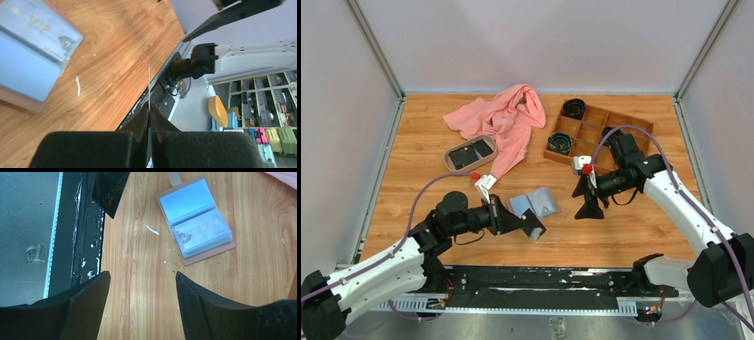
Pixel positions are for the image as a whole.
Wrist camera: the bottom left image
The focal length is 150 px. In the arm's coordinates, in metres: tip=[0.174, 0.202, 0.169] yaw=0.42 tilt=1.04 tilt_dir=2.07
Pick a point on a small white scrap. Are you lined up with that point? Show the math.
Small white scrap: pixel (156, 233)
Spot straight below the gripper: (154, 277)
Gap right in the picture ≈ 0.004 m
Gap up in the picture ≈ 0.092 m
Picture right, in the arm's axes = (cos(yaw), sin(yaw)) = (cos(0.42), sin(0.42)) = (0.913, 0.408)
Picture up, in the arm's axes = (-sin(yaw), cos(yaw)) = (-0.408, 0.913)
Move = gap right * picture right + gap up * picture up = 0.004 * (0.913, 0.408) + 0.092 * (-0.408, 0.913) = (-0.034, 0.086) m
New position = tip + move = (0.174, 0.202) + (-0.034, 0.086) = (0.140, 0.288) m
Distance to move = sqrt((-0.034)^2 + 0.086^2) = 0.092 m
Lined up (within 0.02 m)? 0.092 >= 0.02, so no
